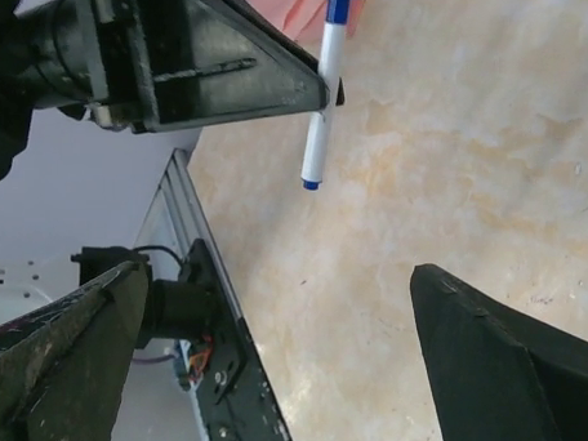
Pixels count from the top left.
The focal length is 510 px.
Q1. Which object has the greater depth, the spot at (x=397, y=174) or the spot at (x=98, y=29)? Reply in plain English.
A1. The spot at (x=397, y=174) lies farther out.

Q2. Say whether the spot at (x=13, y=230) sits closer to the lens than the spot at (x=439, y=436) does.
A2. no

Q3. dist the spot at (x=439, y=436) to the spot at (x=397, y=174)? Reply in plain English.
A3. Estimated: 6.8 inches.

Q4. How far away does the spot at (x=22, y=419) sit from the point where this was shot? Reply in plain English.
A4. Looks like 3.2 inches.

